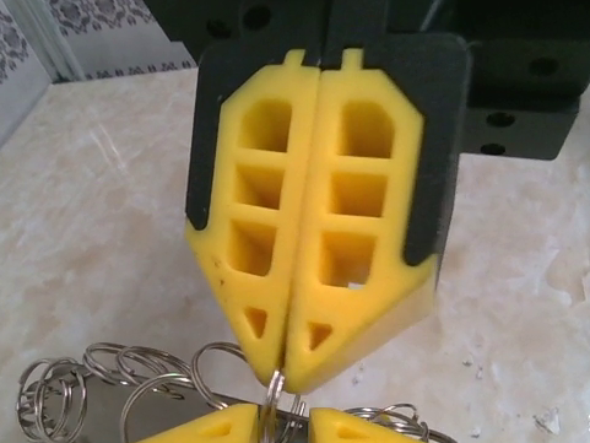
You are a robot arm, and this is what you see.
The point at (490, 318) lies at roughly 33 cm from the camera.
The real-world distance between the point at (223, 139) and the point at (245, 377) is approximately 27 cm.
In this image, the depth of the point at (461, 172) is roughly 43 cm.
Measured from the camera, the farther of the point at (85, 258) and the point at (245, 377) is the point at (85, 258).
The camera sees the point at (351, 260) at a depth of 10 cm.
In the real scene, the point at (351, 260) and the point at (490, 318) are separated by 27 cm, point to point.
The camera sees the point at (508, 344) at a depth of 32 cm.
